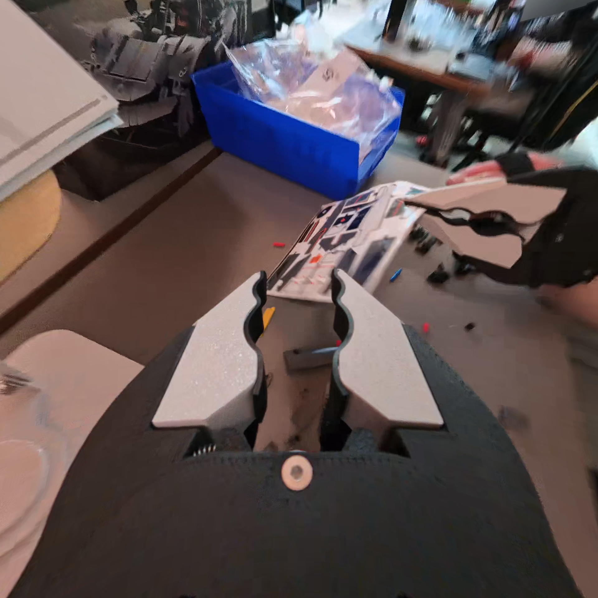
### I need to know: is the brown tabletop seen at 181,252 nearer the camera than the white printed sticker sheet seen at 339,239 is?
No

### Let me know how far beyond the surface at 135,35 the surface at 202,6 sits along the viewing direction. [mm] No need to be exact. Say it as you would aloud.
Forty-eight millimetres

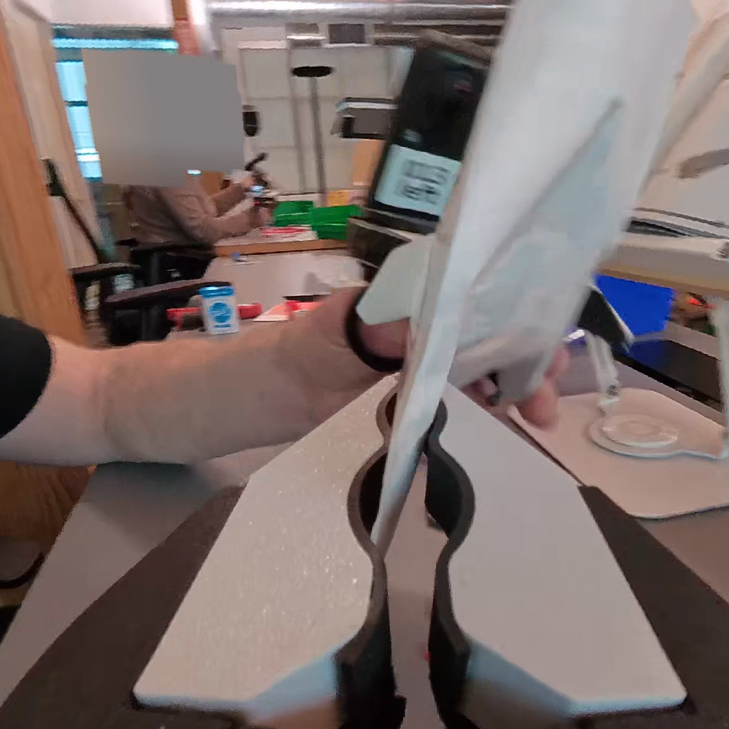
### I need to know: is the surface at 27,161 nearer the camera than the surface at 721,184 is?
No

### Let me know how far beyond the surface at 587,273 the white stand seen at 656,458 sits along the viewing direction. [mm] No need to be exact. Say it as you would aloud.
Three hundred twenty-one millimetres

